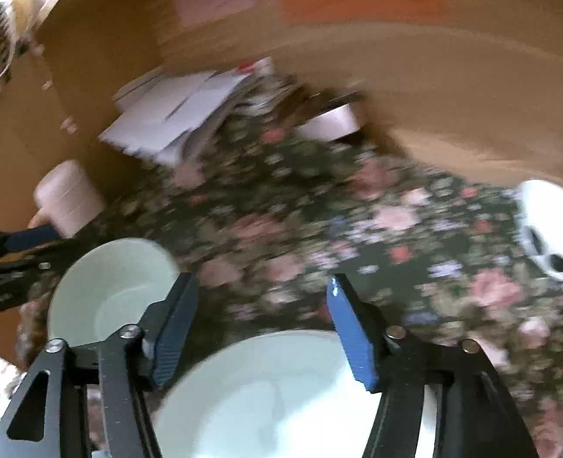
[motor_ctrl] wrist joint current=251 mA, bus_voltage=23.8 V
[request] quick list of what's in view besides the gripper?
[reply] pale dishes, papers, pink cylinder, patterned cloth
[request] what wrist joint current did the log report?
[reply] The wrist joint current was 251 mA.
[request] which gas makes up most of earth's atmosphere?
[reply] nitrogen
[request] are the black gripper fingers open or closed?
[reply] open
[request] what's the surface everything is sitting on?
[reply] dark floral cloth
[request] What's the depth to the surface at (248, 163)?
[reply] About 30.1 cm from the camera.
